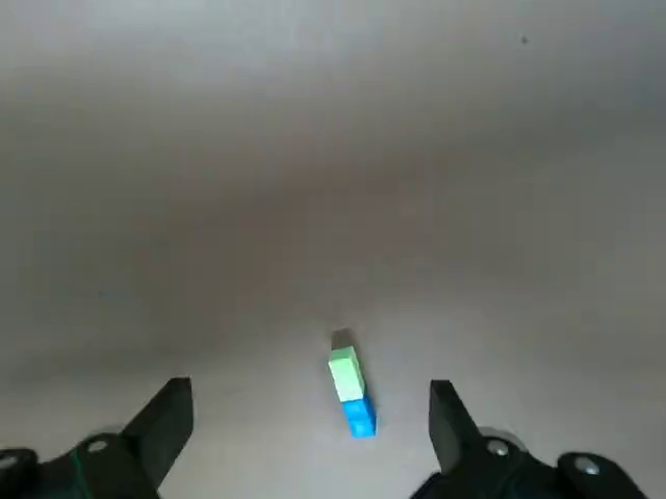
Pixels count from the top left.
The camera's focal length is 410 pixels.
**Question:** How much more forward travel do the fingers need to be level with the green magnetic cube, in centimeters? No need to be exact.
**Answer:** 17 cm

**Question:** Does the green magnetic cube appear on the right-hand side relative to the gripper? Return a boolean.
**Answer:** true

